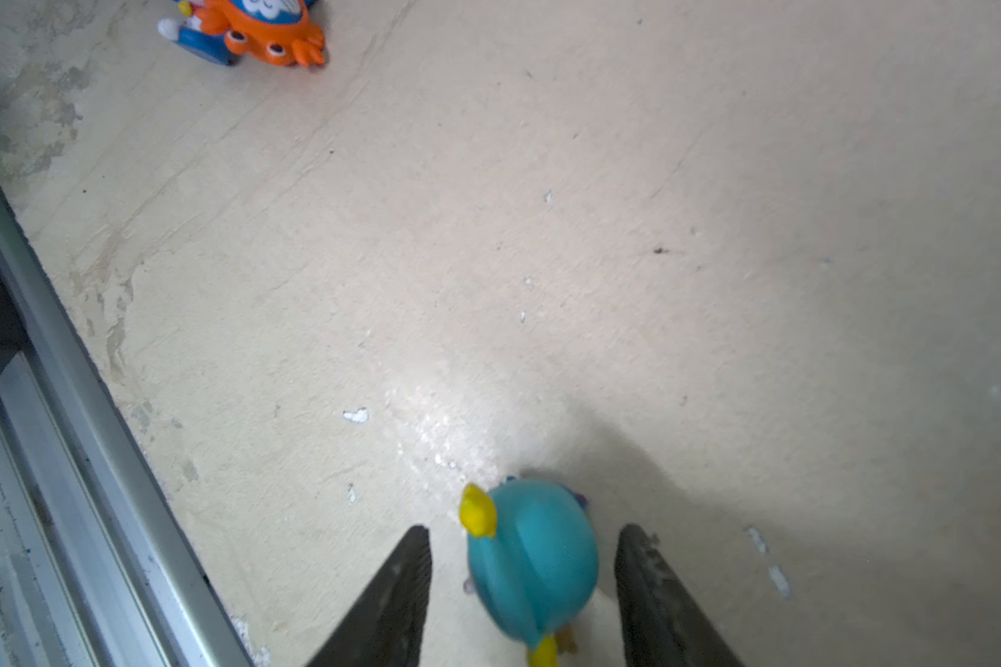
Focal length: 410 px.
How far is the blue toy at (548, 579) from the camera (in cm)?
8.2
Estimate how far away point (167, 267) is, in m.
0.18
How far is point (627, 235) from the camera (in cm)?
12.2
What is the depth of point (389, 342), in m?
0.14
